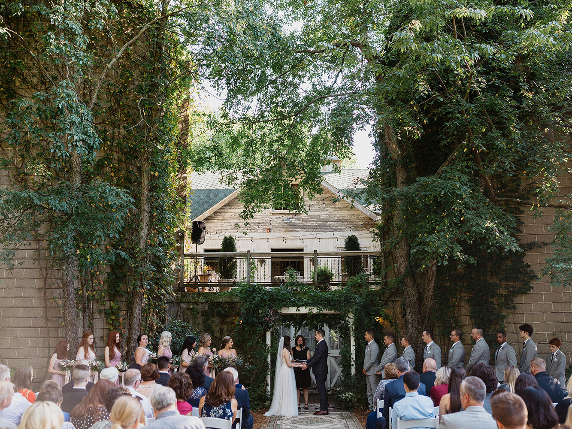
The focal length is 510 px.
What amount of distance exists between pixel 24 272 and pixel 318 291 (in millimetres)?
6960

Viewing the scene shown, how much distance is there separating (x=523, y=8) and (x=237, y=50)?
5562 mm

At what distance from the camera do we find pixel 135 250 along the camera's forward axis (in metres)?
11.4

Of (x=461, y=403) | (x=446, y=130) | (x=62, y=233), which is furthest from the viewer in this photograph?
(x=446, y=130)

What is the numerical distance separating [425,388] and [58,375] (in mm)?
6448

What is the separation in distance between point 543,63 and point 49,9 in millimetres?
9823

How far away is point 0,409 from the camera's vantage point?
4.31 metres

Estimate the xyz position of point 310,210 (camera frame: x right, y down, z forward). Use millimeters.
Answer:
(1050, -155, 21746)

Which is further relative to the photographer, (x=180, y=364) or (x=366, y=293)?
(x=366, y=293)

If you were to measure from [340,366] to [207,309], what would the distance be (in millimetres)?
4512

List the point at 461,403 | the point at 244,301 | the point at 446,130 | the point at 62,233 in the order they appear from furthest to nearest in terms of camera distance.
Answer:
the point at 244,301 → the point at 446,130 → the point at 62,233 → the point at 461,403

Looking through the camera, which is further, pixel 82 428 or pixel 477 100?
pixel 477 100

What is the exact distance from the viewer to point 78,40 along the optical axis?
9.12m

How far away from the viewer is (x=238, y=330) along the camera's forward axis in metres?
13.4

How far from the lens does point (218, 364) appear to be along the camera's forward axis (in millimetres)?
9920

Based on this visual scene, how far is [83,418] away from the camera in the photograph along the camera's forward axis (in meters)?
4.39

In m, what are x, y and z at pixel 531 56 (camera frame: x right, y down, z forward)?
(5.14, -3.32, 10.55)

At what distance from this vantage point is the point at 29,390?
5657mm

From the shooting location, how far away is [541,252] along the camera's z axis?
34.9 feet

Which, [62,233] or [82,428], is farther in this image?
[62,233]

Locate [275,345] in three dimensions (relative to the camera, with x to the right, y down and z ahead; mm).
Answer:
(-264, 3411, 13214)

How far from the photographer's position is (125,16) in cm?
1180

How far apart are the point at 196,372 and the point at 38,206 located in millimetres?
5518
